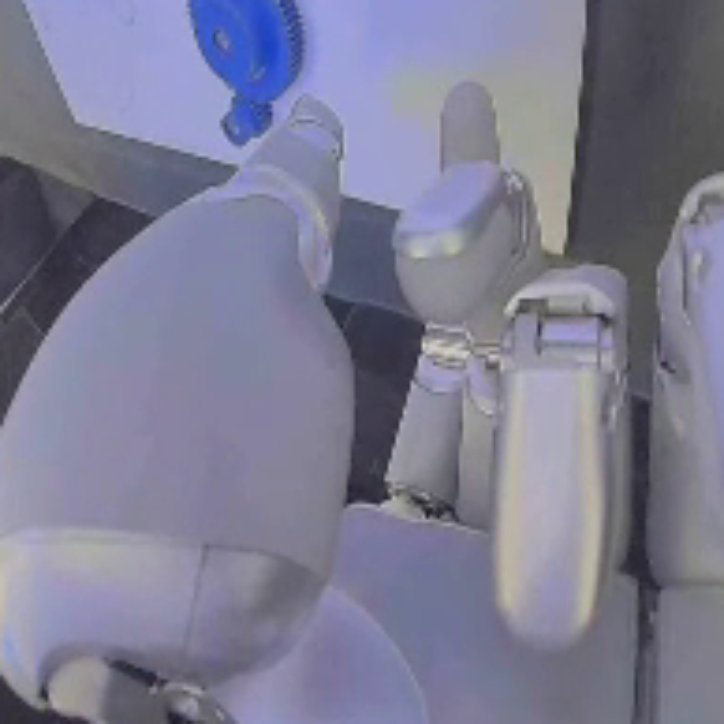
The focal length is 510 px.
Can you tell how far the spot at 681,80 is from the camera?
About 4.9 inches
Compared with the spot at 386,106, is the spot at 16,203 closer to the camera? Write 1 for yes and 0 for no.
0
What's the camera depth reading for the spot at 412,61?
About 6.6 inches
